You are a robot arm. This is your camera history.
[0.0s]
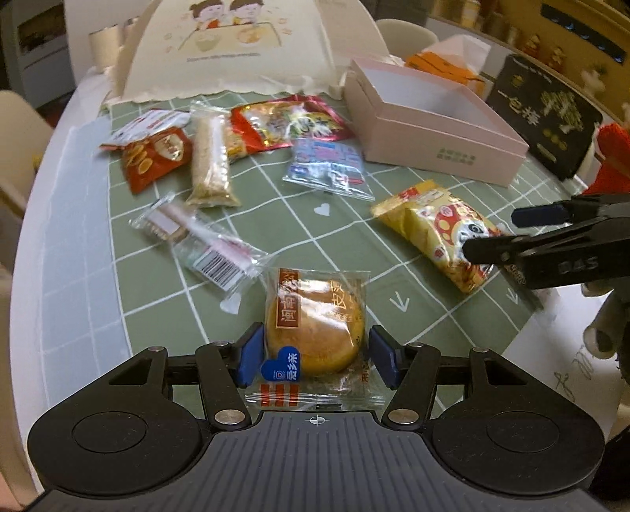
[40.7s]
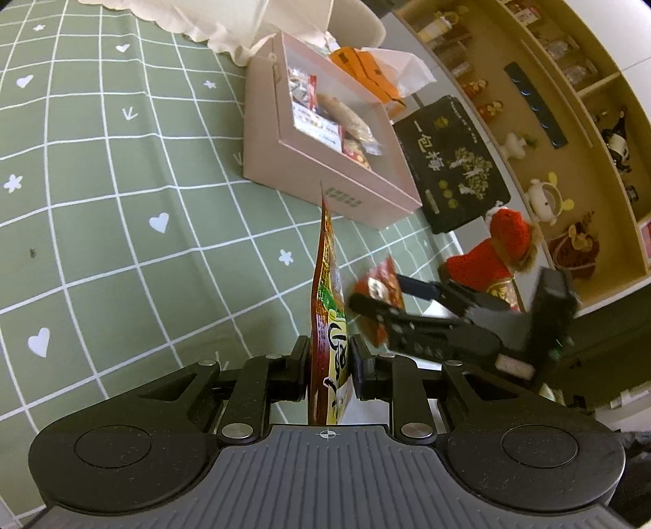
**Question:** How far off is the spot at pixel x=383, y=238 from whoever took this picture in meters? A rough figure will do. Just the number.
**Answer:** 0.38

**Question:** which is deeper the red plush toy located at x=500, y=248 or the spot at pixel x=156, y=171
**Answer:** red plush toy located at x=500, y=248

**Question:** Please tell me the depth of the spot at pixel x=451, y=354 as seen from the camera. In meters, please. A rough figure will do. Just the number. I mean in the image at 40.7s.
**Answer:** 0.20

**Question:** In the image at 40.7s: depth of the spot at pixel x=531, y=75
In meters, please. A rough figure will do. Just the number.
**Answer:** 1.01

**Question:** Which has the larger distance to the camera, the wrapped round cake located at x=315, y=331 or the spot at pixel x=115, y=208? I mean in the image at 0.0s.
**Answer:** spot at pixel x=115, y=208

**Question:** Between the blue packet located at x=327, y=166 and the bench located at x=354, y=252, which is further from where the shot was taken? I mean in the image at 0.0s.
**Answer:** blue packet

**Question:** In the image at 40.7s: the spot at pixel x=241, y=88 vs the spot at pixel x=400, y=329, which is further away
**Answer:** spot at pixel x=241, y=88

